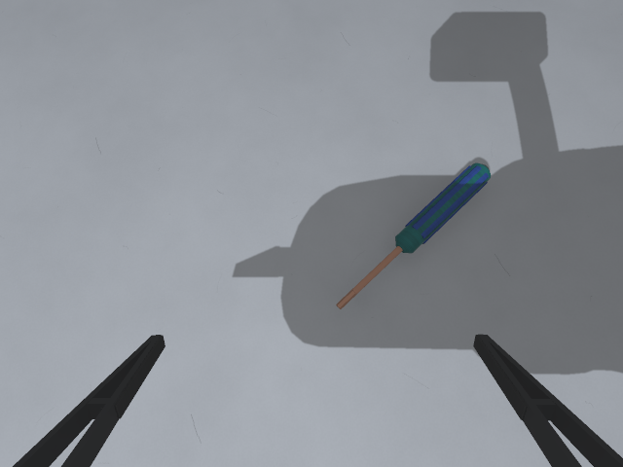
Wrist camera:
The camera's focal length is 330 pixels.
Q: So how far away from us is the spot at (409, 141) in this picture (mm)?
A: Roughly 181 millimetres.
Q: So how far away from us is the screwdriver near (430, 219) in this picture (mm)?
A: Roughly 155 millimetres.
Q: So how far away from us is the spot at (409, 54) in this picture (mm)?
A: Roughly 198 millimetres.
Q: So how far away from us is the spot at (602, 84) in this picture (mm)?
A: Roughly 186 millimetres.
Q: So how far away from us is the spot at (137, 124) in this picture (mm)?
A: Roughly 191 millimetres.
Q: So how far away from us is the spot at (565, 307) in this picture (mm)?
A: Roughly 152 millimetres.
